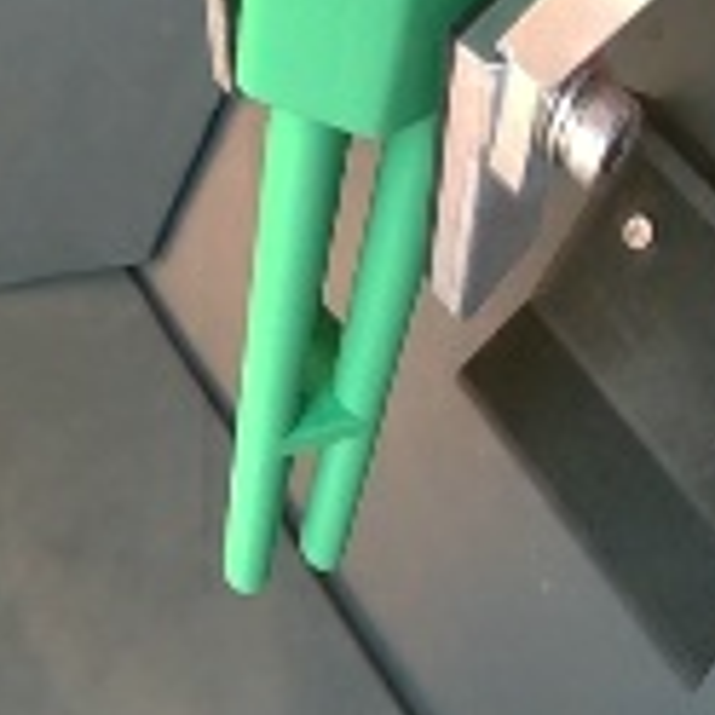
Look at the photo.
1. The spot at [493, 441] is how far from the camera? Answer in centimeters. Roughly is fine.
39 centimetres
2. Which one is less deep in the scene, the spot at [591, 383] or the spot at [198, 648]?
the spot at [591, 383]
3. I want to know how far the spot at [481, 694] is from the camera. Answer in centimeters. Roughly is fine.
40 centimetres
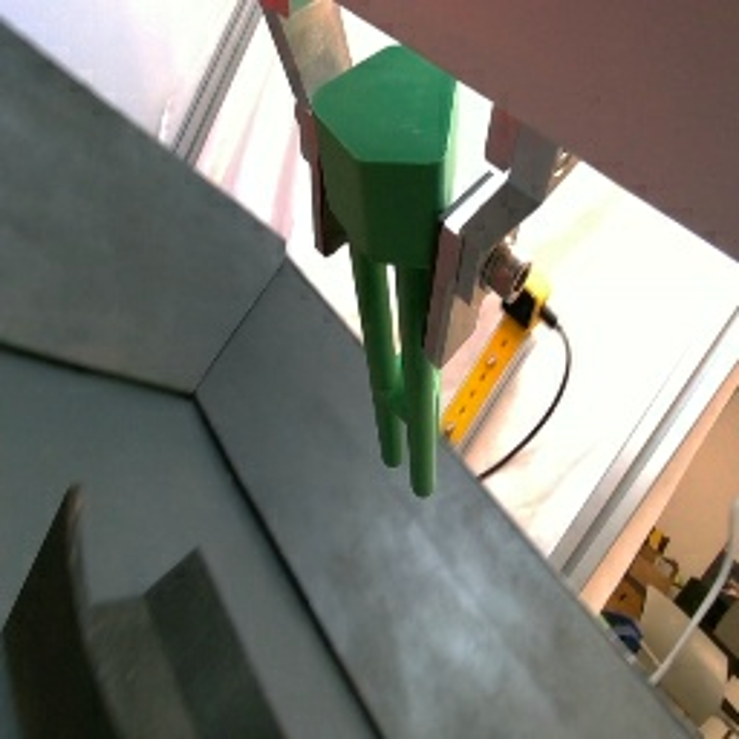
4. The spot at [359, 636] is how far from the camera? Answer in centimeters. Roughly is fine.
39 centimetres
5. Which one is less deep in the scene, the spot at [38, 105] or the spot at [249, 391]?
the spot at [38, 105]
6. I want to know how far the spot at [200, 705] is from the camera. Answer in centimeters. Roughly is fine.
26 centimetres
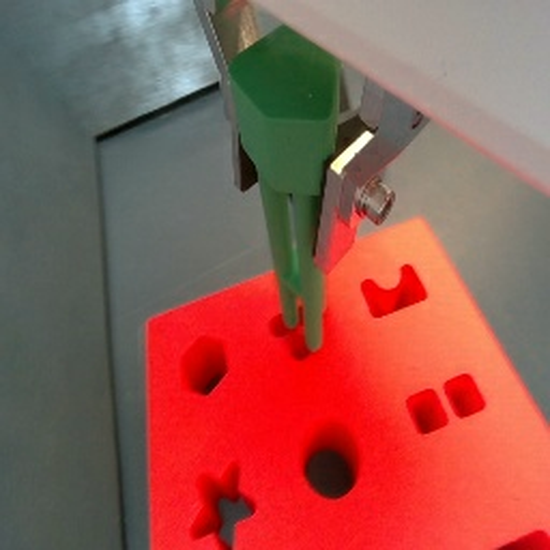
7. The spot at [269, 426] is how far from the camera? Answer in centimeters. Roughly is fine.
21 centimetres
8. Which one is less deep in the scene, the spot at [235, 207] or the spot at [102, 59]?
the spot at [235, 207]
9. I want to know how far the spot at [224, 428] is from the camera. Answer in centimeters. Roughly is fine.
21 centimetres
